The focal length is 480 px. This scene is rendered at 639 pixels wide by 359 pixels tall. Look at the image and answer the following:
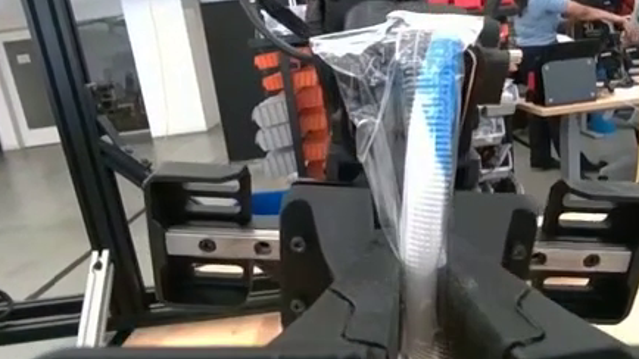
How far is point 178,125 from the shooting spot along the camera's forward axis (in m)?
5.126

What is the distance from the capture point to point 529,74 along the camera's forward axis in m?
2.052

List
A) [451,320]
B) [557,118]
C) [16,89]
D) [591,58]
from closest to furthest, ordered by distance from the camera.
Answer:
[451,320], [591,58], [557,118], [16,89]

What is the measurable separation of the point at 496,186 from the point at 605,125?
5.402 ft

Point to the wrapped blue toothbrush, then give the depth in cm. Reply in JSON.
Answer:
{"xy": [423, 165], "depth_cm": 8.8}

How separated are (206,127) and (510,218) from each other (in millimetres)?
5159

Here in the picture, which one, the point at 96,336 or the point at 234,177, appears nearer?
the point at 234,177

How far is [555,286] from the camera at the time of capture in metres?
0.183

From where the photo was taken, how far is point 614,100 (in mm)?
1891

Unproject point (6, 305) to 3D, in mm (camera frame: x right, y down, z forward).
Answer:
(-409, 165, 666)

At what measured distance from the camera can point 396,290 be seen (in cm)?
7.4

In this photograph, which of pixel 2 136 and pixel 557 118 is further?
pixel 2 136

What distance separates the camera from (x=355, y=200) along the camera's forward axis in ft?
0.515

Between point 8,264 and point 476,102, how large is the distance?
3.541 meters

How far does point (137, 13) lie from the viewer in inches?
189.84

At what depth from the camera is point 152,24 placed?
4.851 metres

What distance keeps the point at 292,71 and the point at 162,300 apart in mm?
2393

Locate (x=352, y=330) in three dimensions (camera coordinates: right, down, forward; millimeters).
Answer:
(4, 20, 62)
